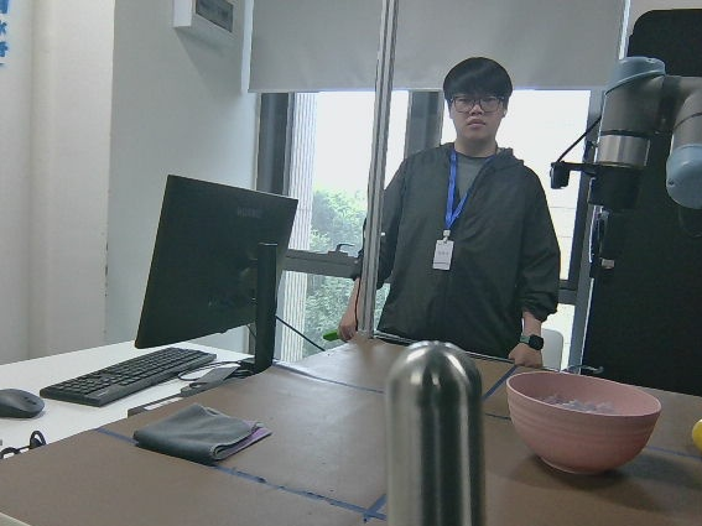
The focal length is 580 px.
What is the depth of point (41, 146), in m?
2.21
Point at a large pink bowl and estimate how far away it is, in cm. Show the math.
Pixel: (582, 439)
Opposite edges: (511, 414), (650, 434)
Apparent size = sqrt((650 - 511)**2 + (434 - 414)**2) = 140 px
Real size ~ 16.8 cm
Depth = focal length * real size / apparent size = 580 * 16.8 / 140 = 69.6 cm
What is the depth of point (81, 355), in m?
1.46
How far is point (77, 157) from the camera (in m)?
2.18
